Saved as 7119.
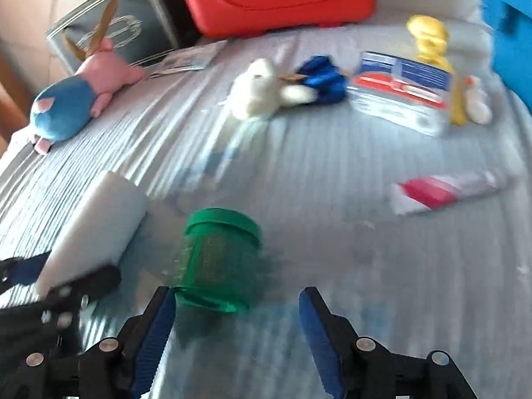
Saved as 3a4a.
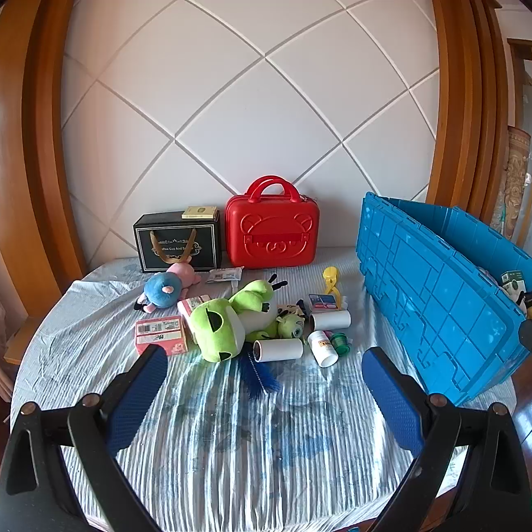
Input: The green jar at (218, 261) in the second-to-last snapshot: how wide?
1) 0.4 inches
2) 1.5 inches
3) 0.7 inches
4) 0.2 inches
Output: 2
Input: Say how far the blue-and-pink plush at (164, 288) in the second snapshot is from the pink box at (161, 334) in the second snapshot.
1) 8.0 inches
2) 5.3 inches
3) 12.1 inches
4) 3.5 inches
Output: 2
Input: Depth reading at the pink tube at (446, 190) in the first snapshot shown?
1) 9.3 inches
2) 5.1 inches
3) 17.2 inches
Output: 2
